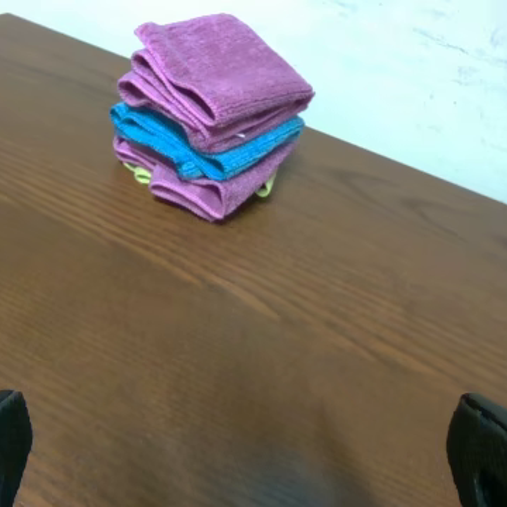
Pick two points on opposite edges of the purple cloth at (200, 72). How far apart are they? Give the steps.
True span ≈ 13.5 cm
Endpoints: (137, 31), (278, 124)
Span in the image = sqrt((278 - 137)^2 + (124 - 31)^2) = 169 px
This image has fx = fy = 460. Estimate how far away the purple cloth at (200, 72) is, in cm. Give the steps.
Distance from the camera = focal length * true span / span in the image = 460 * 13.5 / 169 = 36.7 cm
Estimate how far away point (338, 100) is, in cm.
60.6
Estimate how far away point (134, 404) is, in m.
0.255
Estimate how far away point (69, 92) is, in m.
0.521
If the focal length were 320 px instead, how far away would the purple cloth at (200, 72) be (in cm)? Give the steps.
Distance from the camera = focal length * true span / span in the image = 320 * 13.5 / 169 = 25.6 cm
